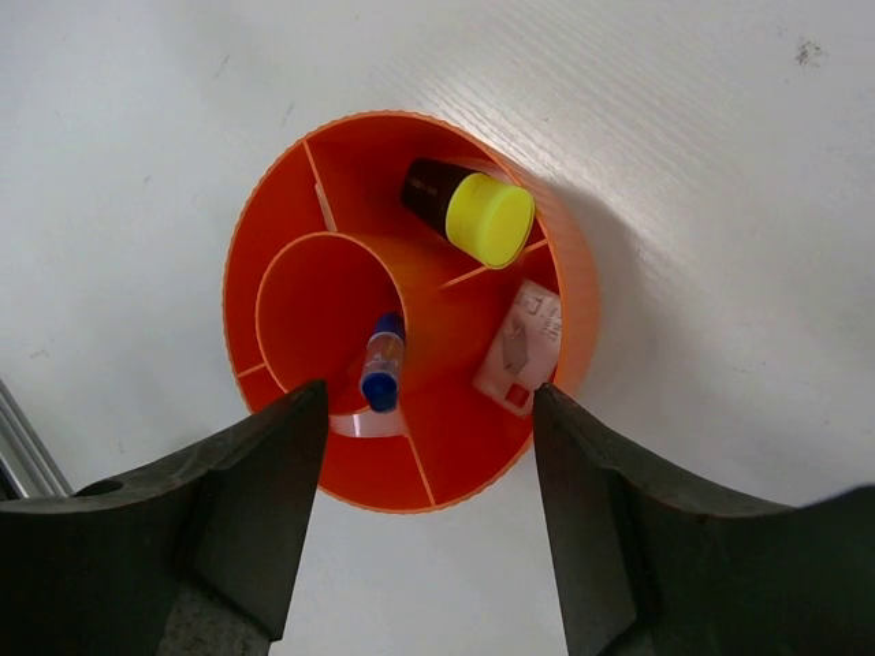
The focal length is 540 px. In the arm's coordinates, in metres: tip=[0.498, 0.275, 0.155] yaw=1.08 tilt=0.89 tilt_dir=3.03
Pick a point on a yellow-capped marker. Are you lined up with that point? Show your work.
Yellow-capped marker: pixel (481, 212)
Spot straight below the gripper: (428, 392)
Gap right in the image: about 0.006 m
Gap up in the image: about 0.052 m
Image right, in the arm's axes = (cos(yaw), sin(yaw)) = (cos(1.08), sin(1.08)) = (0.471, 0.882)
Image up, in the arm's axes = (-sin(yaw), cos(yaw)) = (-0.882, 0.471)
Move = gap right * image right + gap up * image up = 0.006 * (0.471, 0.882) + 0.052 * (-0.882, 0.471) = (-0.043, 0.030) m
Target = tip + move = (0.498, 0.275) + (-0.043, 0.030) = (0.455, 0.305) m
Distance to move = sqrt((-0.043)^2 + 0.030^2) = 0.052 m
Lined up (within 0.02 m)? 0.052 >= 0.02, so no
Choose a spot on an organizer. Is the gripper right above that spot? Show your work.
Organizer: pixel (330, 253)
Spot straight below the gripper: (428, 392)
Gap right in the image: about -0.049 m
Gap up in the image: about 0.041 m
Image right, in the arm's axes = (cos(yaw), sin(yaw)) = (cos(1.08), sin(1.08)) = (0.471, 0.882)
Image up, in the arm's axes = (-sin(yaw), cos(yaw)) = (-0.882, 0.471)
Move = gap right * image right + gap up * image up = -0.049 * (0.471, 0.882) + 0.041 * (-0.882, 0.471) = (-0.059, -0.024) m
Target = tip + move = (0.498, 0.275) + (-0.059, -0.024) = (0.439, 0.251) m
Distance to move = sqrt((-0.059)^2 + (-0.024)^2) = 0.064 m
Lined up (within 0.02 m)? 0.064 >= 0.02, so no
